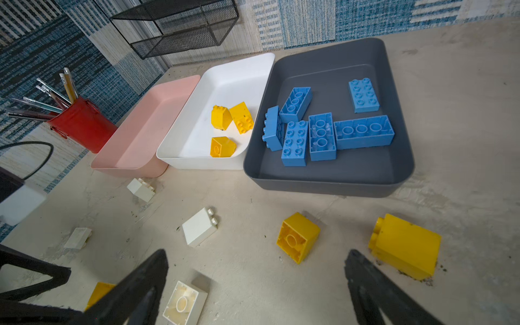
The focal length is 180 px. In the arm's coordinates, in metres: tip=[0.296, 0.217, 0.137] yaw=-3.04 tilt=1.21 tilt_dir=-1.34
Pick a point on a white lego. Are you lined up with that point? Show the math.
White lego: at (199, 226)
Where the gripper would land, going straight down: (296, 296)
Gap right in the image: about -0.115 m
Gap up in the image: about 0.076 m
Image right, in the arm's axes = (cos(yaw), sin(yaw)) = (cos(-3.04), sin(-3.04)) = (-0.995, -0.101)
Image up, in the arm's axes = (-sin(yaw), cos(yaw)) = (0.101, -0.995)
Move = gap right * image right + gap up * image up = -0.115 * (-0.995, -0.101) + 0.076 * (0.101, -0.995) = (0.122, -0.064) m
Goal = tip + move = (0.296, 0.217) + (0.122, -0.064) = (0.418, 0.153) m
Distance to move = sqrt(0.122^2 + (-0.064)^2) = 0.138 m
Lined up (within 0.02 m)? 0.138 >= 0.02, so no
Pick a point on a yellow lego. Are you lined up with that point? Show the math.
Yellow lego: at (405, 245)
Where the gripper would land, going straight down: (296, 296)
Gap right in the image: about 0.100 m
Gap up in the image: about 0.024 m
Image right, in the arm's axes = (cos(yaw), sin(yaw)) = (cos(-3.04), sin(-3.04)) = (-0.995, -0.101)
Image up, in the arm's axes = (-sin(yaw), cos(yaw)) = (0.101, -0.995)
Move = gap right * image right + gap up * image up = 0.100 * (-0.995, -0.101) + 0.024 * (0.101, -0.995) = (-0.097, -0.034) m
Goal = tip + move = (0.296, 0.217) + (-0.097, -0.034) = (0.199, 0.183) m
Distance to move = sqrt((-0.097)^2 + (-0.034)^2) = 0.103 m
Lined up (within 0.02 m)? 0.103 >= 0.02, so no
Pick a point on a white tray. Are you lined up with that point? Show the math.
White tray: at (233, 83)
Where the gripper would land, going straight down: (296, 296)
Gap right in the image: about -0.090 m
Gap up in the image: about 0.420 m
Image right, in the arm's axes = (cos(yaw), sin(yaw)) = (cos(-3.04), sin(-3.04)) = (-0.995, -0.101)
Image up, in the arm's axes = (-sin(yaw), cos(yaw)) = (0.101, -0.995)
Move = gap right * image right + gap up * image up = -0.090 * (-0.995, -0.101) + 0.420 * (0.101, -0.995) = (0.132, -0.409) m
Goal = tip + move = (0.296, 0.217) + (0.132, -0.409) = (0.428, -0.192) m
Distance to move = sqrt(0.132^2 + (-0.409)^2) = 0.430 m
Lined up (within 0.02 m)? 0.430 >= 0.02, so no
